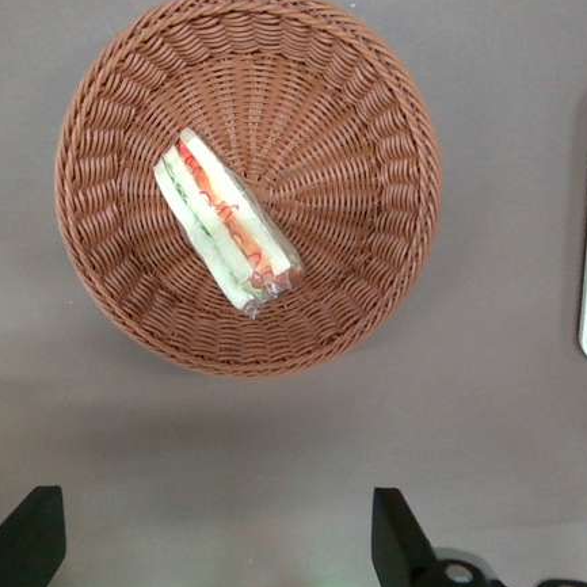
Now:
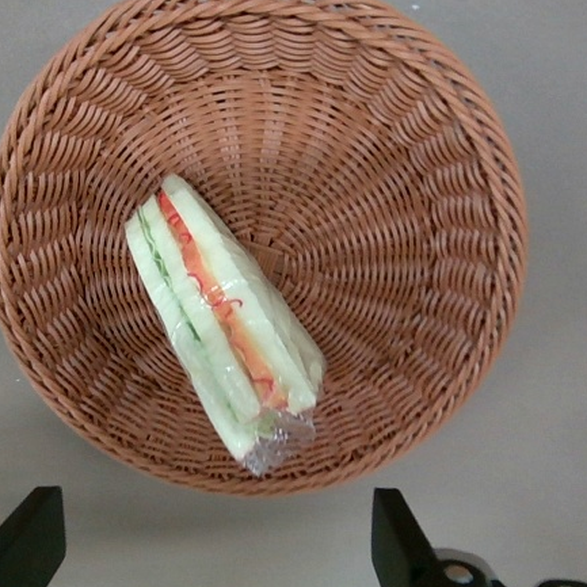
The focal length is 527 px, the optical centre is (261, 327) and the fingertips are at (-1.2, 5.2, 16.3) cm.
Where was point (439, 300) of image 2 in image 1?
[386, 218]
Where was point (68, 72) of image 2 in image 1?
[116, 56]
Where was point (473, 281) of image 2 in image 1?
[407, 198]
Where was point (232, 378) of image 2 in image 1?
[232, 256]
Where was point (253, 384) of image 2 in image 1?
[247, 258]
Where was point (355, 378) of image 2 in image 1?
[329, 287]
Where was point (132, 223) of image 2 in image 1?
[158, 166]
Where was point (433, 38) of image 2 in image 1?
[359, 22]
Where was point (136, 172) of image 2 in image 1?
[160, 131]
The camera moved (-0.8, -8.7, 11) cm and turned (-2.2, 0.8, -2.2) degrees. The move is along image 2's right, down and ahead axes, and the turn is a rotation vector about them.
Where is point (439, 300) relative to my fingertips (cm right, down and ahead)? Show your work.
Match in image 1: (386, 218)
Lens distortion: small
With the camera's turn undone = (386, 218) rotated by (2.2, -0.8, 2.2) degrees = (384, 202)
Parallax in y = 202 - 300 = -98 px
Pixels from centre = 202 - 327 = -125 px
Depth = (focal length * move down - pixels from centre * move ahead) / parallax = (527 * (-8.7) - (-125) * 11) / (-98) = (-4584.9 - (-1375)) / (-98) = -3209.9 / (-98) = 32.8 cm
Right of the camera = (x - centre x) * depth / focal length = (439 - 261) * 32.8 / 527 = 11.1 cm
Down from the camera = (y - centre y) * depth / focal length = (300 - 327) * 32.8 / 527 = -1.7 cm
From the fingertips = (right, down, depth) - fingertips = (11.1, -1.7, 32.8) - (-1.2, 5.2, 16.3) = (12.3, -6.9, 16.5) cm
Would the fingertips close on that exact spot? no
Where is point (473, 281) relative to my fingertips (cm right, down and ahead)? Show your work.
Match in image 1: (407, 198)
Lens distortion: small
With the camera's turn undone = (407, 198) rotated by (2.2, -0.8, 2.2) degrees = (406, 183)
Parallax in y = 183 - 281 = -98 px
Pixels from centre = 183 - 327 = -144 px
Depth = (focal length * move down - pixels from centre * move ahead) / parallax = (527 * (-8.7) - (-144) * 11) / (-98) = (-4584.9 - (-1584)) / (-98) = -3000.9 / (-98) = 30.6 cm
Right of the camera = (x - centre x) * depth / focal length = (473 - 261) * 30.6 / 527 = 12.3 cm
Down from the camera = (y - centre y) * depth / focal length = (281 - 327) * 30.6 / 527 = -2.7 cm
From the fingertips = (right, down, depth) - fingertips = (12.3, -2.7, 30.6) - (-1.2, 5.2, 16.3) = (13.5, -7.9, 14.3) cm
Would the fingertips close on that exact spot? no
